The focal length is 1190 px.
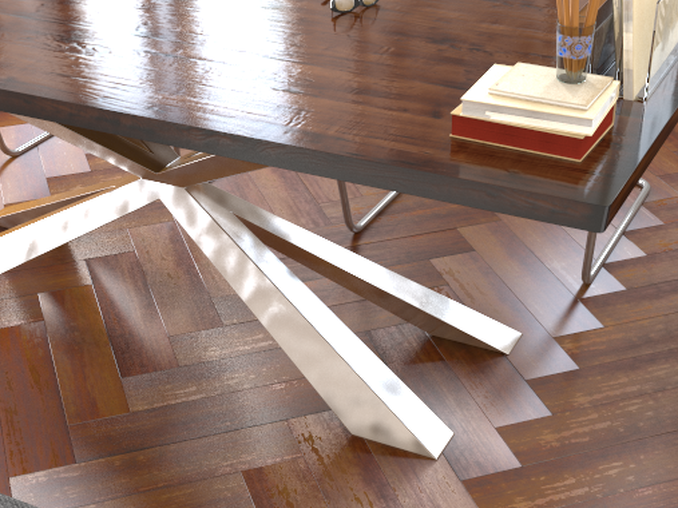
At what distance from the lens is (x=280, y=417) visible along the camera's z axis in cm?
249

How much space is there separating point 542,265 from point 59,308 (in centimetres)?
122

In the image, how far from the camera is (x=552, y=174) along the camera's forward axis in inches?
69.5

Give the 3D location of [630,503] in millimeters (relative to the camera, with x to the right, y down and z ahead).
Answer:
(557, 476, 2237)

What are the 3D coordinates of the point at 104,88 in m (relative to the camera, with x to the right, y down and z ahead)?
(-0.41, -0.29, 2.10)

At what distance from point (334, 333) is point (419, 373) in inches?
9.6

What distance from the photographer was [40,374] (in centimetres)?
265

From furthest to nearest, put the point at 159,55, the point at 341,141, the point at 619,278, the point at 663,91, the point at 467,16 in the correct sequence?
the point at 619,278
the point at 467,16
the point at 159,55
the point at 663,91
the point at 341,141

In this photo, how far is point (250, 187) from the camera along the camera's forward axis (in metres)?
3.46

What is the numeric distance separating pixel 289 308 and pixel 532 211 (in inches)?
35.8

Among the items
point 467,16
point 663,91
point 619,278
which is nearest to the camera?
point 663,91

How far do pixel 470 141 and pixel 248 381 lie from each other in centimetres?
96

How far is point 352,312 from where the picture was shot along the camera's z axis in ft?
9.38

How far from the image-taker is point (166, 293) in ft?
9.68

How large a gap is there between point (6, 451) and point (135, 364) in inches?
15.1

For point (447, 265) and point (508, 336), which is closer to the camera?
point (508, 336)

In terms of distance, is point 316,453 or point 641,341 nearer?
point 316,453

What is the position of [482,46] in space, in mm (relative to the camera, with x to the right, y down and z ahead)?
(267, -387, 2254)

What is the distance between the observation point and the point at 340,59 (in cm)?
221

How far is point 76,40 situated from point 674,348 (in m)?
1.46

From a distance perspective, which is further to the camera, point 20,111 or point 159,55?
point 159,55

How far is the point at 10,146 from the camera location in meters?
3.76

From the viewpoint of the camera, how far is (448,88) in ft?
6.79
